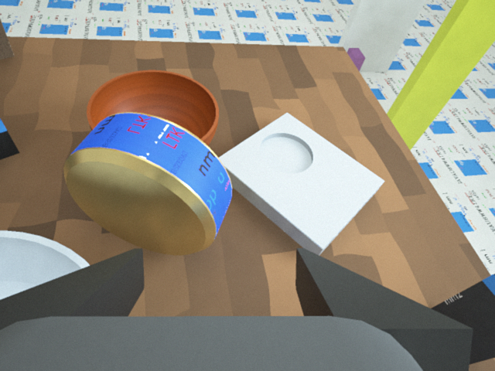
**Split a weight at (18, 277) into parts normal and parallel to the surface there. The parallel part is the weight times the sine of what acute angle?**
about 43 degrees

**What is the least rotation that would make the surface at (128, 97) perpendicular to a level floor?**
about 25 degrees

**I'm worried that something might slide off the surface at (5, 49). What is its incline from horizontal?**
about 70 degrees

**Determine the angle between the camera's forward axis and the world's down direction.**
about 38 degrees

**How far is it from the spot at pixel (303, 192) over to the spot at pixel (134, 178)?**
about 126 millimeters

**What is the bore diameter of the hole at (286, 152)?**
about 43 millimeters

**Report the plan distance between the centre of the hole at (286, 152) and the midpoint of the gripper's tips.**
about 132 millimeters

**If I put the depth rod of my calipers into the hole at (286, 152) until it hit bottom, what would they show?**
about 5 millimeters

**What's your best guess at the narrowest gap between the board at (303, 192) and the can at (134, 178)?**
about 33 millimeters

